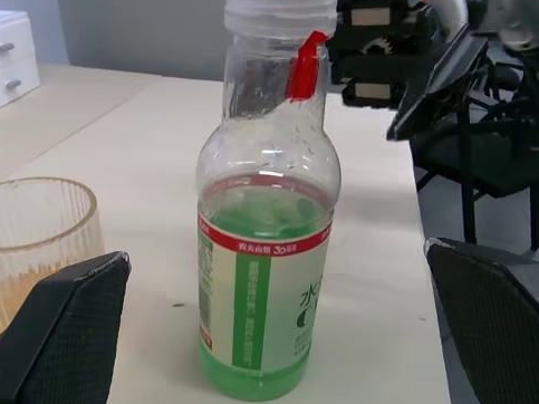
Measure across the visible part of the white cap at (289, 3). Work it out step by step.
Actual size: about 3.8 cm
Opposite edges: (227, 2), (336, 5)
Size in the image = sqrt((336 - 227)^2 + (5 - 2)^2) = 109 px
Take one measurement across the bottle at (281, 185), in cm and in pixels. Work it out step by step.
Actual size: about 5.9 cm
Opposite edges: (196, 185), (339, 185)
Size in the image = 339 - 196 = 143 px
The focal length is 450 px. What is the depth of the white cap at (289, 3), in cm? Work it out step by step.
Depth = focal length * actual size / size in the image = 450 * 3.8 / 109 = 15.7 cm
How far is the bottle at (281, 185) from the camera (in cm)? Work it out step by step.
Depth = focal length * actual size / size in the image = 450 * 5.9 / 143 = 18.6 cm
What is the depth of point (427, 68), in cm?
19.4
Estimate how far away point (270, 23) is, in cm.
15.2
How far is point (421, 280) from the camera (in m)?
0.318
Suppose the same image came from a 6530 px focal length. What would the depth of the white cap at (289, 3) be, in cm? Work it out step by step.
Depth = focal length * actual size / size in the image = 6530 * 3.8 / 109 = 227.7 cm
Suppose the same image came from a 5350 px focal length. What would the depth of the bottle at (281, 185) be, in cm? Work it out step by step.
Depth = focal length * actual size / size in the image = 5350 * 5.9 / 143 = 220.7 cm
